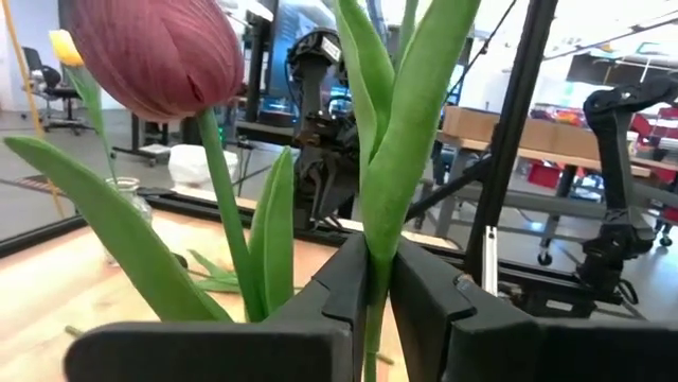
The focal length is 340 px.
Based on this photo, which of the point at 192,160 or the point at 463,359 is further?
the point at 192,160

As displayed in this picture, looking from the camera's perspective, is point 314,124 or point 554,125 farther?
point 554,125

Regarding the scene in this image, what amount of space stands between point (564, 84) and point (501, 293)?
4932 millimetres

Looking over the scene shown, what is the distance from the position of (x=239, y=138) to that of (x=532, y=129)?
5.889 ft

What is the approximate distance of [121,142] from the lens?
4.867 meters

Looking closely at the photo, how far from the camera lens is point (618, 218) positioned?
2.086 feet

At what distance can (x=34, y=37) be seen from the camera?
510.1 centimetres

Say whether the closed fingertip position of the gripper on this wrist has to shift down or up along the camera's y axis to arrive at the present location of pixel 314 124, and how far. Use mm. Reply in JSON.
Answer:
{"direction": "up", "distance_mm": 111}

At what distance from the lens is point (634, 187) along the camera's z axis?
2.133ft

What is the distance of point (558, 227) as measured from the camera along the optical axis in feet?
8.604

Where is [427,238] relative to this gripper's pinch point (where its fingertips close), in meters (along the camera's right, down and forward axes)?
(0.197, 0.087, 0.724)

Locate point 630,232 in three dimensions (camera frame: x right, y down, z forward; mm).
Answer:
(516, 68, 606)

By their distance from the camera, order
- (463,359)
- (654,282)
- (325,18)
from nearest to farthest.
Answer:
(463,359) → (325,18) → (654,282)

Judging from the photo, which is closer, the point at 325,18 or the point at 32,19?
the point at 325,18

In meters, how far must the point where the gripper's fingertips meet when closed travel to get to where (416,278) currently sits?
0.035

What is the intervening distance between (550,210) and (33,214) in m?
3.750

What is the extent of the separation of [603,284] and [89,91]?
938 mm

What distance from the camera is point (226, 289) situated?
1.653 feet

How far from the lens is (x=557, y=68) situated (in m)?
4.490

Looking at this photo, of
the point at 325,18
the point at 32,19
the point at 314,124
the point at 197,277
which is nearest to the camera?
the point at 314,124

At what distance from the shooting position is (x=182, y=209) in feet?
2.480

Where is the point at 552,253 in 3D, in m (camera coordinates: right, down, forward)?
(1.900, 0.528, 3.075)

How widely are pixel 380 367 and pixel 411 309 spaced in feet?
1.247

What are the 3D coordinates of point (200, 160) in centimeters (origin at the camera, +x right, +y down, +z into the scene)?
(-102.4, -24.4, 248.6)

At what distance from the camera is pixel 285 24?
1.258 metres

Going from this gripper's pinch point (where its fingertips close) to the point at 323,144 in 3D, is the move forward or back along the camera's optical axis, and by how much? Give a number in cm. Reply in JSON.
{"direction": "forward", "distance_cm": 37.5}

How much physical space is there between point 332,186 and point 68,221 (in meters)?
0.500
